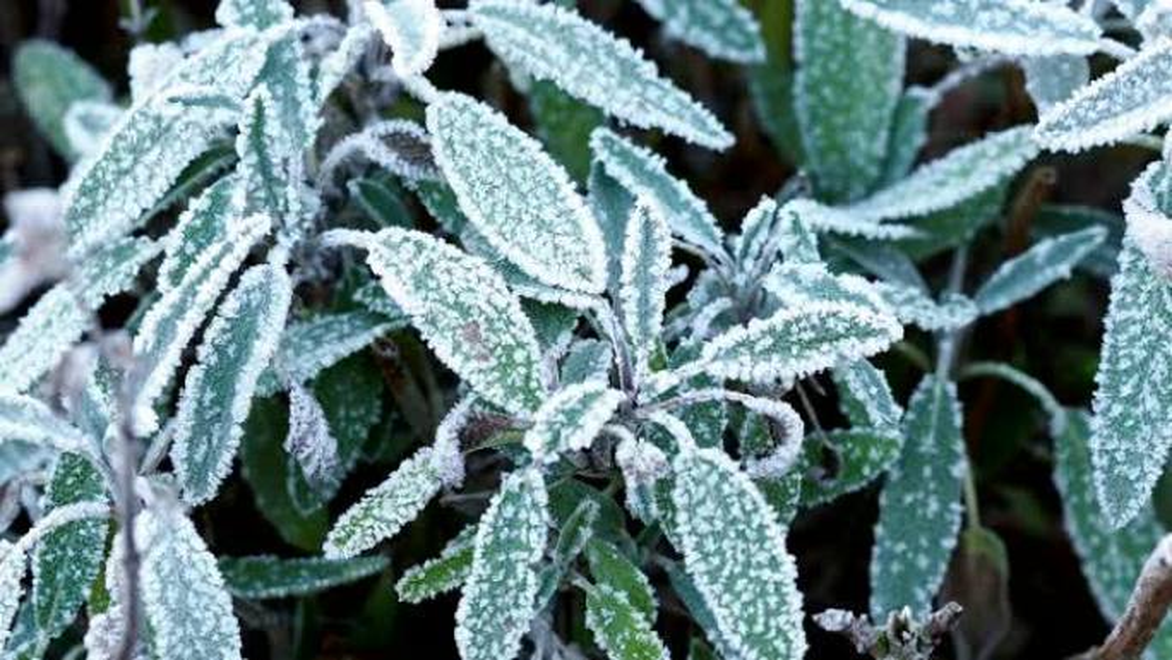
The longest side of the pale green leaf at pixel 227,379 is approximately 2 inches.
Relative to the camera, the pale green leaf at pixel 227,379 sits at a depth of 21 inches.
